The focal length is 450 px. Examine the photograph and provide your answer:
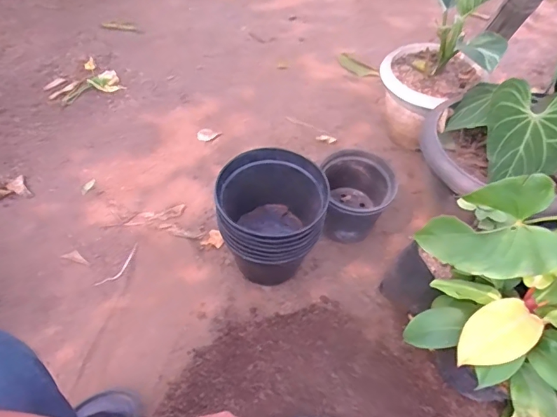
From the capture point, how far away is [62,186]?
894 mm

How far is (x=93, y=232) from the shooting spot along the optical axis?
83.5cm

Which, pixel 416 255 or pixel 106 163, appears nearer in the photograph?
pixel 416 255

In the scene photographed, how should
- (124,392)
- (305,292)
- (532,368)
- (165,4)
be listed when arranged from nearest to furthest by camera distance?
(532,368) < (124,392) < (305,292) < (165,4)

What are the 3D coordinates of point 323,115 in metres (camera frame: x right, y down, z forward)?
(0.105, -0.218, 1.057)

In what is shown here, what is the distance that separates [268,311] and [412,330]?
24.7 centimetres

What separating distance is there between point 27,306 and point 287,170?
19.45 inches

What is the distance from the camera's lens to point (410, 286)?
71.4cm

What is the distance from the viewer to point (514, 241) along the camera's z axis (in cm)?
52.3

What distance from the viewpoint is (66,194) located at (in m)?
0.881

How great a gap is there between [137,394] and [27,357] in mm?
366

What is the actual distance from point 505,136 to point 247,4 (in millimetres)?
866

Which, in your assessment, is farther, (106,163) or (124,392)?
(106,163)

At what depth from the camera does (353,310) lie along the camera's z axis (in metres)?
0.782

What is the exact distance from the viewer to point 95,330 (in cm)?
73.4

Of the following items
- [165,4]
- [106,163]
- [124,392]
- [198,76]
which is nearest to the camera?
[124,392]

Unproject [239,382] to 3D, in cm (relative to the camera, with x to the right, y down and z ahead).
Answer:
(-5.6, 25.1, 64.2)

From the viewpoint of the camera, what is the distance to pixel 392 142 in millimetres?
1033

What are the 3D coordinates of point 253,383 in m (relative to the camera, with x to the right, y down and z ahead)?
(-0.035, 0.247, 0.631)

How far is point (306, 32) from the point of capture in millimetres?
1231

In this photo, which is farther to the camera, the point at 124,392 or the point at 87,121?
the point at 87,121

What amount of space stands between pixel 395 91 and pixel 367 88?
22.3 centimetres

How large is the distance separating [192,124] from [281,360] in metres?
0.575
